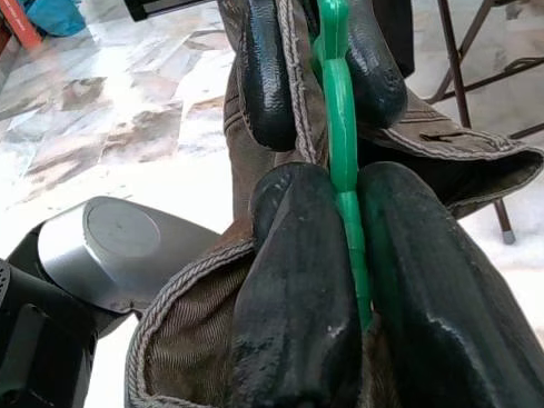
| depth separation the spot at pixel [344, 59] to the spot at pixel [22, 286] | 16cm |
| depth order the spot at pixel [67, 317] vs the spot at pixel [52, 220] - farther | the spot at pixel [52, 220] |
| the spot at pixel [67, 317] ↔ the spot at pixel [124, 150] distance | 137cm |
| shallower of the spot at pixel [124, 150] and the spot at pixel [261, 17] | the spot at pixel [261, 17] |
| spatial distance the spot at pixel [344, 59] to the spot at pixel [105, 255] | 25cm |
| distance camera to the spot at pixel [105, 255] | 29cm |
